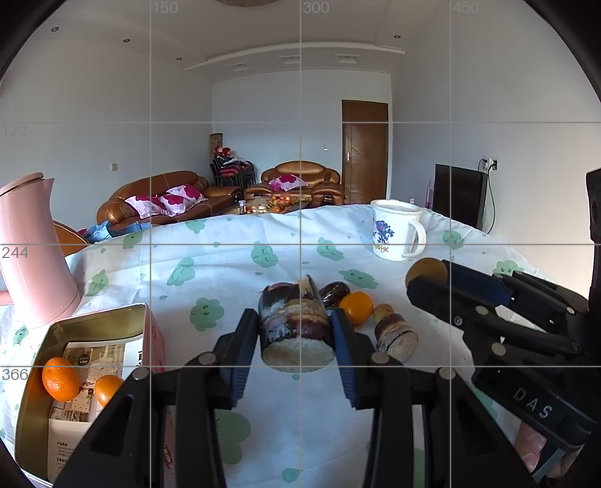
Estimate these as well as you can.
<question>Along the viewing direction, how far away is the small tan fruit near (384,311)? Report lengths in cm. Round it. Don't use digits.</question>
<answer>Twenty-three centimetres</answer>
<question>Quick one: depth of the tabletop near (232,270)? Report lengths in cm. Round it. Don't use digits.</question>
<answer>Thirty-five centimetres</answer>
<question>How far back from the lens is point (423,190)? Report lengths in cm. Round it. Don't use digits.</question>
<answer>Two hundred sixty-six centimetres</answer>
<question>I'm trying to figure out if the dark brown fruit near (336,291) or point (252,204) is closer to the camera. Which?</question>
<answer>The dark brown fruit near (336,291)</answer>
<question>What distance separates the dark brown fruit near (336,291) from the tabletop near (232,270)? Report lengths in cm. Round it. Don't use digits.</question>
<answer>Eighteen centimetres</answer>
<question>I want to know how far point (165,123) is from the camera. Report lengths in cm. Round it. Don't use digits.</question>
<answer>Two hundred sixty-nine centimetres</answer>
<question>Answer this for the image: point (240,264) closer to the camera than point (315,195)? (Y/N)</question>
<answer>Y</answer>
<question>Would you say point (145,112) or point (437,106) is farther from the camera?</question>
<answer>Point (145,112)</answer>
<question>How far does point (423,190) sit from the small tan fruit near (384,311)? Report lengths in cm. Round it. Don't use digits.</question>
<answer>Three hundred nine centimetres</answer>
